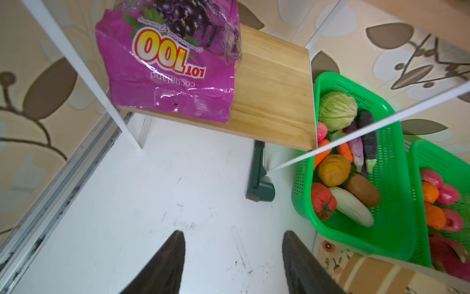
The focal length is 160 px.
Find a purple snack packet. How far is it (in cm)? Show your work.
Pixel: (170, 44)
Endpoints: (104, 61), (240, 61)
Size in pixels = 240 − 104 = 136 px
Actual size ≈ 13.6 cm
Depth = focal length × actual size / size in pixels = 160 × 13.6 / 136 = 16.0 cm
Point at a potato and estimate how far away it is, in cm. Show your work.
Pixel: (359, 187)
Endpoints: (358, 199), (371, 183)
Size in pixels = √((371 − 358)² + (199 − 183)²) = 21 px
Actual size ≈ 4.7 cm
Depth = focal length × actual size / size in pixels = 160 × 4.7 / 21 = 35.8 cm
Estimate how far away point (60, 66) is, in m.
0.25
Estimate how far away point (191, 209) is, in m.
0.33
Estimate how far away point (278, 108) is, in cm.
25.4
